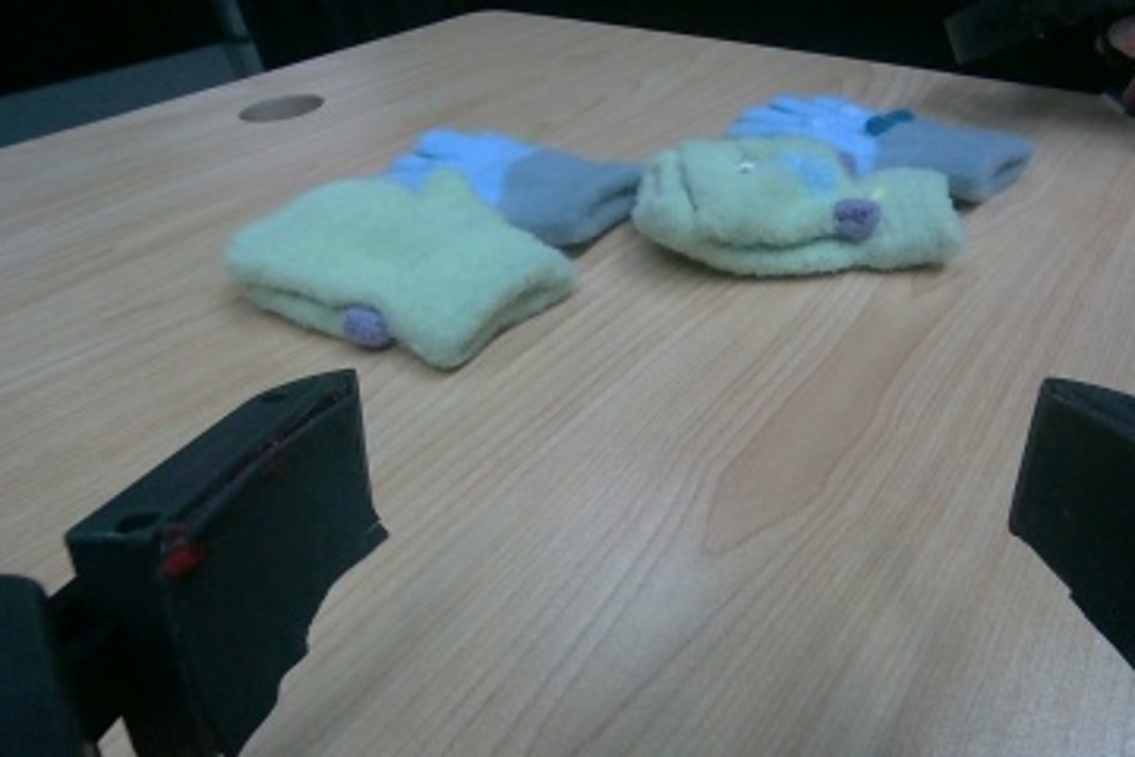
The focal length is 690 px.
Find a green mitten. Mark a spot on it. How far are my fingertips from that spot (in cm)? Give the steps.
Where the fingertips would meet: pixel (685, 424), depth ≈ 11.4 cm
Green mitten: pixel (389, 263), depth ≈ 22.3 cm
Forward = object depth − fingertip depth = 22.3 − 11.4 = 10.9 cm
Right of the fingertips ≈ -8.7 cm
Down from the fingertips ≈ -4.5 cm
Total distance = √(forward² + right² + down²) = √(10.9² + (-8.7)² + (-4.5)²) = 14.7 cm
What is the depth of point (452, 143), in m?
0.321
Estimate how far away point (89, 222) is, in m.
0.305
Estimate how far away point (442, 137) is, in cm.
32.7
